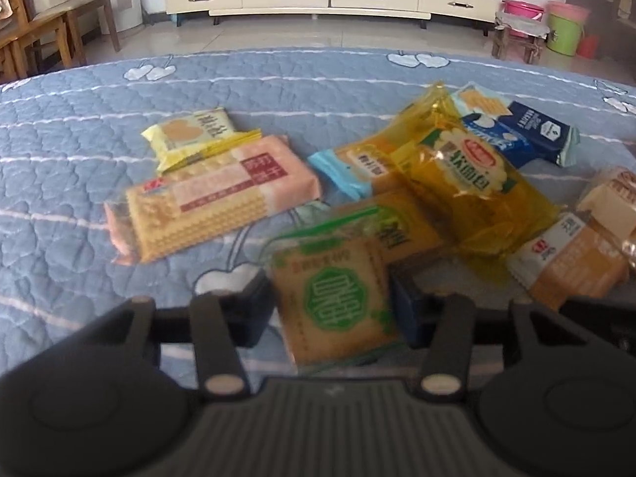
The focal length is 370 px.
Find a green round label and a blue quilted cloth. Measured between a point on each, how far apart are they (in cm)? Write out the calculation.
Green round label: pixel (335, 296), depth: about 12.5 cm
Blue quilted cloth: pixel (36, 153), depth: about 24.9 cm
Gap in the image plane: about 27.9 cm
Depth gap = 24.9 - 12.5 = 12.4 cm
Straight-line distance = sqrt(gap in the image plane^2 + depth gap^2) = sqrt(27.9^2 + 12.4^2) = 30.5 cm
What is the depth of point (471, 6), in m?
2.162
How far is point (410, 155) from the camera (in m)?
0.180
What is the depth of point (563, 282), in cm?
14.6
